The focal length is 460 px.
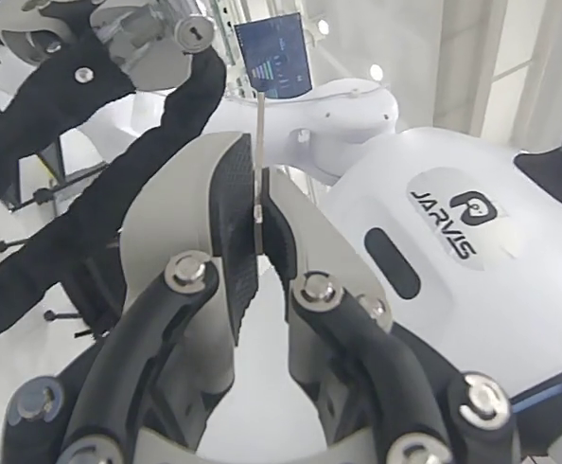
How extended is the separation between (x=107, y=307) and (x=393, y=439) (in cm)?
198.5

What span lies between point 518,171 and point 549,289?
0.388ft

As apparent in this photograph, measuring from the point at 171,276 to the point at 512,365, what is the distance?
314 millimetres

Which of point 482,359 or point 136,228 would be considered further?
point 482,359

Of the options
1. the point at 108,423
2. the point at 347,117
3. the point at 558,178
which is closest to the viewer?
the point at 108,423

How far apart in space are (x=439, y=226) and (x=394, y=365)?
0.304 m

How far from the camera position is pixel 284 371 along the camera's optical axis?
1.380 ft

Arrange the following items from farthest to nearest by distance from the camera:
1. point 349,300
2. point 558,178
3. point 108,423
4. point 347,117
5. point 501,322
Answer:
point 347,117 > point 558,178 > point 501,322 > point 349,300 > point 108,423

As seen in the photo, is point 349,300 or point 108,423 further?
point 349,300

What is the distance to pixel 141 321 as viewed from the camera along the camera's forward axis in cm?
8.4

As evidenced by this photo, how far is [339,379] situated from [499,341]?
11.38 inches

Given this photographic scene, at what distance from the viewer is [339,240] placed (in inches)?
4.14

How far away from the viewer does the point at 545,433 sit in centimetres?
35.9

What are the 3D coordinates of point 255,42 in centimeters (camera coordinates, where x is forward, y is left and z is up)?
(408.7, 22.9, 178.9)

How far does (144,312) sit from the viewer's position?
8.6cm

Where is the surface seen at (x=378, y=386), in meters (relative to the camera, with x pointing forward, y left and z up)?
(0.075, -0.015, -0.024)

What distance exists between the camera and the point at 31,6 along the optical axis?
22.7 cm

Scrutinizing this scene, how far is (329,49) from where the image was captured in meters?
5.895

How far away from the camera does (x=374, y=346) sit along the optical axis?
8.1 cm

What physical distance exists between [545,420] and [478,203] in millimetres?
165

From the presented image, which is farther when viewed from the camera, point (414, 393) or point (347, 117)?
point (347, 117)

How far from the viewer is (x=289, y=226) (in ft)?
0.350

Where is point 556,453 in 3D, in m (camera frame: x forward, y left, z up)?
(0.368, -0.211, -0.168)
